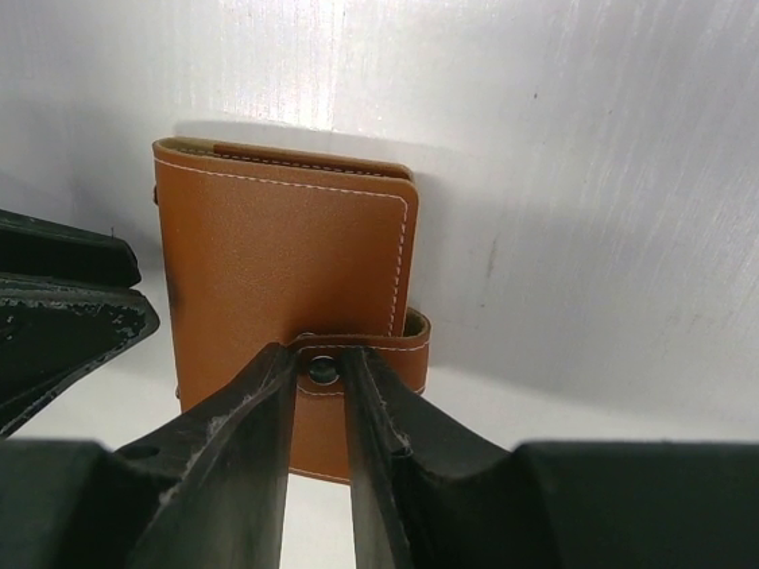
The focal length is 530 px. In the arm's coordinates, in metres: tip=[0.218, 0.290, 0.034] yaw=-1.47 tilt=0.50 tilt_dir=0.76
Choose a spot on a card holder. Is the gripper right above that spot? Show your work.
Card holder: pixel (287, 246)
Where the gripper would land: (331, 342)
Gap right in the image: about -0.013 m
Gap up in the image: about 0.029 m
Image right, in the arm's axes = (cos(yaw), sin(yaw)) = (cos(-1.47), sin(-1.47)) = (0.101, -0.995)
Image up, in the arm's axes = (-sin(yaw), cos(yaw)) = (0.995, 0.101)
Move = gap right * image right + gap up * image up = -0.013 * (0.101, -0.995) + 0.029 * (0.995, 0.101) = (0.028, 0.016) m
New position = tip + move = (0.218, 0.290) + (0.028, 0.016) = (0.246, 0.306) m
Distance to move = sqrt(0.028^2 + 0.016^2) = 0.032 m
Lined up (within 0.02 m)? 0.032 >= 0.02, so no
